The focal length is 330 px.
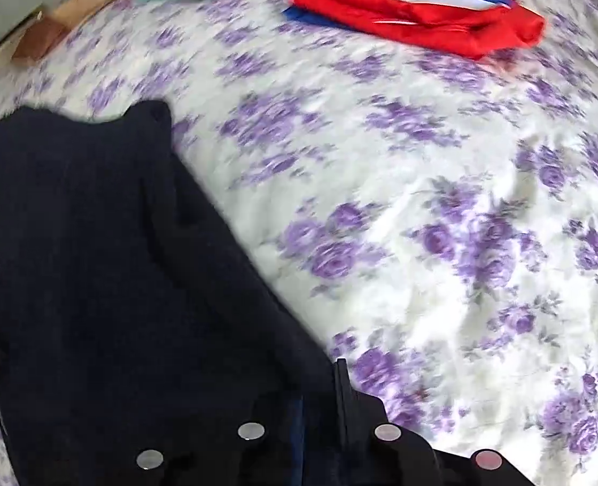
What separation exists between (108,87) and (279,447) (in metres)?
0.383

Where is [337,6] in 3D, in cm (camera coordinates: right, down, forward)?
(3.2, -22.9, 25.5)

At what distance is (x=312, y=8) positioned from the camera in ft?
0.858

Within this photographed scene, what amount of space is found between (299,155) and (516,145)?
0.483 feet

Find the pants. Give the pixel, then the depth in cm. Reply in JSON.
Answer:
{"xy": [105, 269], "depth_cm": 15.3}

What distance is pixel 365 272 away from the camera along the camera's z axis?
0.510 feet

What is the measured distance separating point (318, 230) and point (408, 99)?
124 mm

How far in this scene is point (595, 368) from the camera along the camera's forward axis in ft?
0.362

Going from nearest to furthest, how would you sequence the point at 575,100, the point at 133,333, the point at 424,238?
the point at 133,333, the point at 424,238, the point at 575,100

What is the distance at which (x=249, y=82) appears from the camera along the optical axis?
9.96 inches

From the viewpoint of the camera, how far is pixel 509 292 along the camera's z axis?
140mm

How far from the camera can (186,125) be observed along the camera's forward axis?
0.784ft

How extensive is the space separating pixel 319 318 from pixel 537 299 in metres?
0.114

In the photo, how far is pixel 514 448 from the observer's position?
0.343 ft

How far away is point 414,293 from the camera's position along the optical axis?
0.483 ft

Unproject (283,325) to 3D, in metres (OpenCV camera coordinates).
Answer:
(-0.007, 0.035, 0.138)

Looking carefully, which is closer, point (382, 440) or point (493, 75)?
point (382, 440)

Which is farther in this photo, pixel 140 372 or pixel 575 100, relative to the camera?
pixel 575 100
